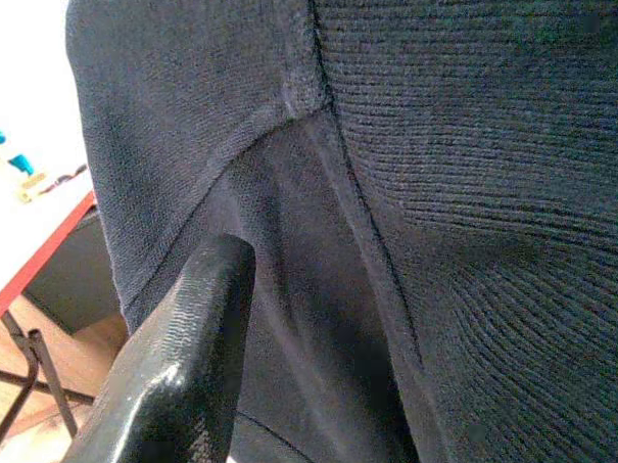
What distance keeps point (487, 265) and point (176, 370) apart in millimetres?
49

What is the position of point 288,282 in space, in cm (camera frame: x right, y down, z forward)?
(-0.6, 1.4, 11.5)

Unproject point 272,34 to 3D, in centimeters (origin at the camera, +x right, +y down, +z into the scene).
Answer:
(-0.6, -3.4, 7.0)

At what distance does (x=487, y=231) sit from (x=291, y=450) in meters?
0.121

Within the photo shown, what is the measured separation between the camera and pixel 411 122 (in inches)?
2.49

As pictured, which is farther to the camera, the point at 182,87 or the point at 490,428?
the point at 182,87

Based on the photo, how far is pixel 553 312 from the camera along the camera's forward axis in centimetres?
6.0

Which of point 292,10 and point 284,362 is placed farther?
point 284,362

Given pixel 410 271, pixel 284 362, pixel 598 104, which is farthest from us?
pixel 284 362

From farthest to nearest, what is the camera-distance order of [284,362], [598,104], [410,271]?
1. [284,362]
2. [410,271]
3. [598,104]

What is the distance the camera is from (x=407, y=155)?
6.5 centimetres

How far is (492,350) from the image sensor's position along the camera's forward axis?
0.067 m

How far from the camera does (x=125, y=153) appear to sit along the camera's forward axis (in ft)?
0.408

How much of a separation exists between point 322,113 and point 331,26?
14 millimetres

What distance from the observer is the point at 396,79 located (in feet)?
0.204

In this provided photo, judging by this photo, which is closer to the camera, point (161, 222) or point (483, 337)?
point (483, 337)

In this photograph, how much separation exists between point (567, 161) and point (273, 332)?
91 millimetres

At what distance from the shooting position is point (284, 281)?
0.379 ft

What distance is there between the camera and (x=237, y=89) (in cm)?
8.5

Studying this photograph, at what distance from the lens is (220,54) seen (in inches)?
3.23

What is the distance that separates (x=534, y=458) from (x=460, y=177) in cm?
4.5

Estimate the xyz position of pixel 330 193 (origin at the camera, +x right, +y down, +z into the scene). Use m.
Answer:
(0.004, -0.008, 0.087)

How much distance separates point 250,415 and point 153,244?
0.071m
